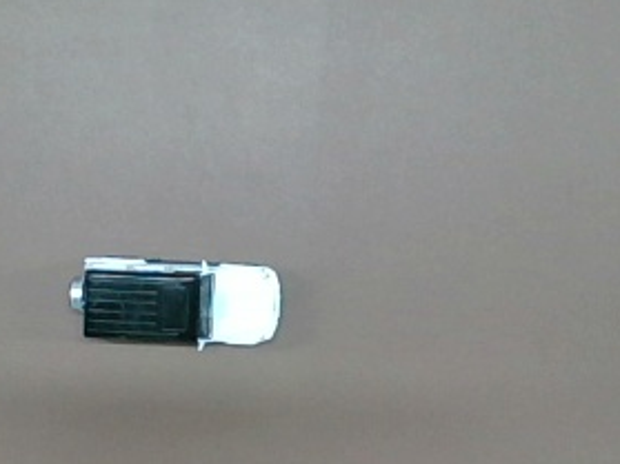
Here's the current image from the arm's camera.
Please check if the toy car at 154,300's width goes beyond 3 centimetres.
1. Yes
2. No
1.
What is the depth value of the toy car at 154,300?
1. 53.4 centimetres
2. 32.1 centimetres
1.
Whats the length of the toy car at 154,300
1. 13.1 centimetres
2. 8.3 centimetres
1.
